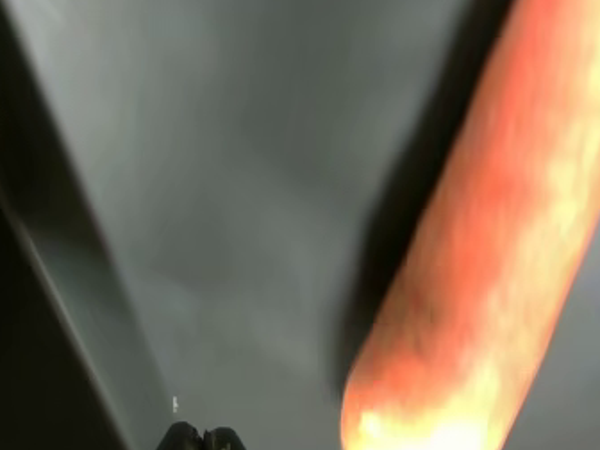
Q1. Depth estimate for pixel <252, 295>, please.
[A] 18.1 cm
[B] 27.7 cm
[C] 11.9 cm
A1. [C]

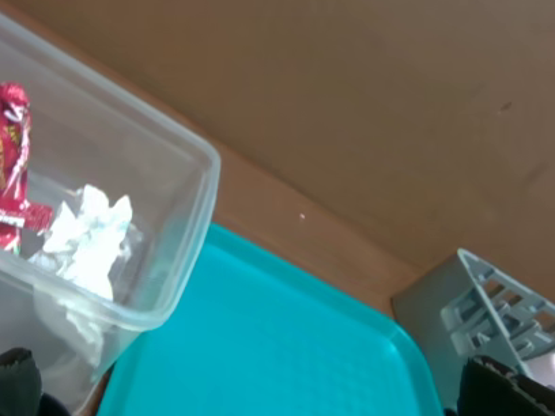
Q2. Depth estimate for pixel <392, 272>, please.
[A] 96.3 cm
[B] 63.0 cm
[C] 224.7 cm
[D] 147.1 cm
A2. [B]

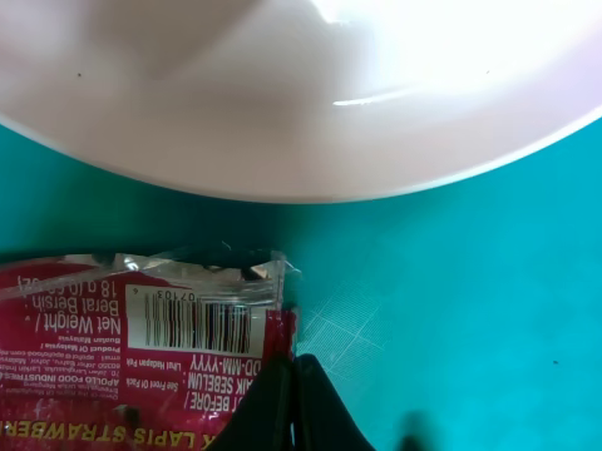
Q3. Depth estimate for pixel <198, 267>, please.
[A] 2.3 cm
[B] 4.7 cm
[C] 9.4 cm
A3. [C]

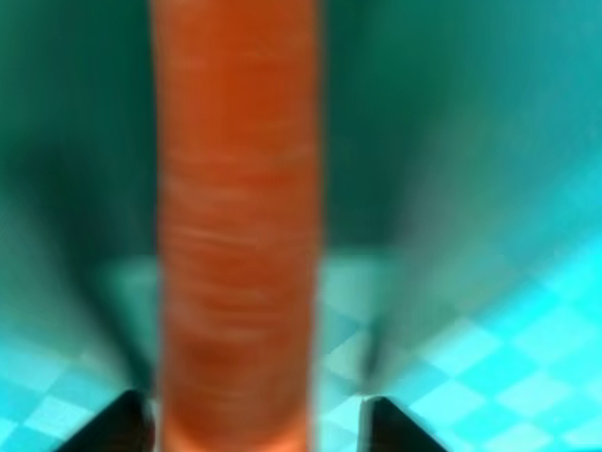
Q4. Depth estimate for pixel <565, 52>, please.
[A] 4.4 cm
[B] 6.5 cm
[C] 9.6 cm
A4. [B]

